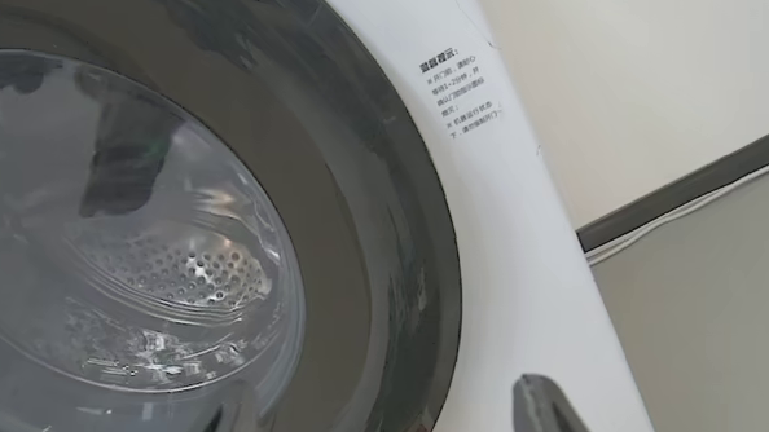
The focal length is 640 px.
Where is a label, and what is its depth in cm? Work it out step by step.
Pixel: (460, 93)
Edge pixels: (441, 52), (478, 127)
Span in the image = √((478 − 441)² + (127 − 52)²) = 84 px
Actual span ≈ 4.6 cm
Distance = focal length × actual span ÷ span in the image = 640 × 4.6 ÷ 84 = 35.0 cm
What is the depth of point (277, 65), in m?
0.302
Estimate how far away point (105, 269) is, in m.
0.434
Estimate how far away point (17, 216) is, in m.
0.405
